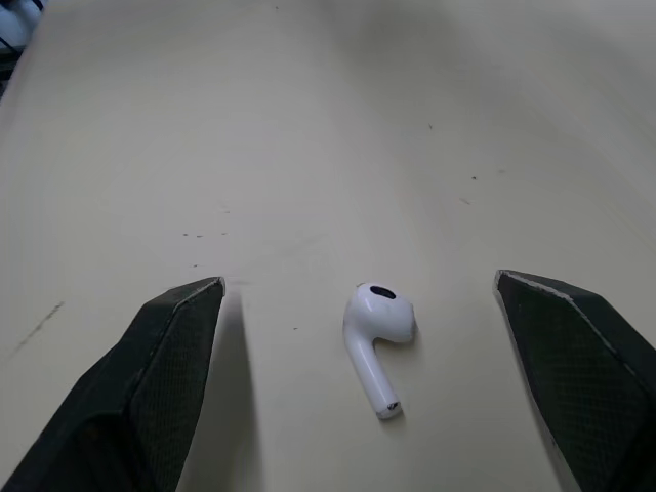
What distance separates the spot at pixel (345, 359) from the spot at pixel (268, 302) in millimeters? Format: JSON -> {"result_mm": 26}
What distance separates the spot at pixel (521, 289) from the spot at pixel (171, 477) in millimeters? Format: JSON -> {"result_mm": 79}
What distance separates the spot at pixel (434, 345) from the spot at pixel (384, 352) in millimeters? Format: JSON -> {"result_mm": 12}
